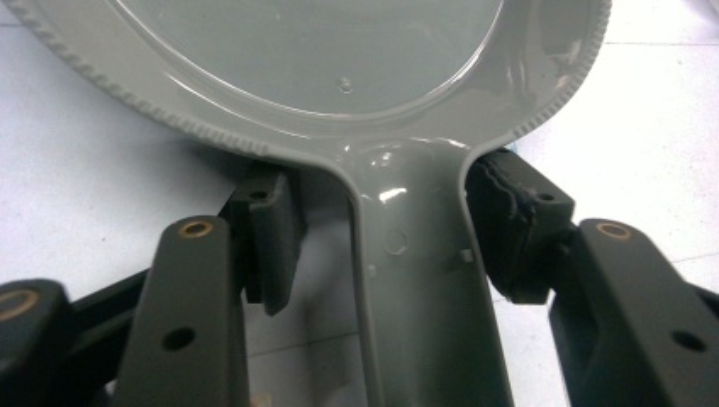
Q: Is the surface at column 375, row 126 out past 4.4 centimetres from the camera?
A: Yes.
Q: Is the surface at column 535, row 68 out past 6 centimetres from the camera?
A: Yes.
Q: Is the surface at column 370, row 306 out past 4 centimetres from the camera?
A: Yes.
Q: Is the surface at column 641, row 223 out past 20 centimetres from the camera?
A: No.
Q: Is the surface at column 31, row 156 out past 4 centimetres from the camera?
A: Yes.
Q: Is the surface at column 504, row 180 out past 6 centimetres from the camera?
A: Yes.
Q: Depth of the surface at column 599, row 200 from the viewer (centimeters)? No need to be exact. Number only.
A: 14
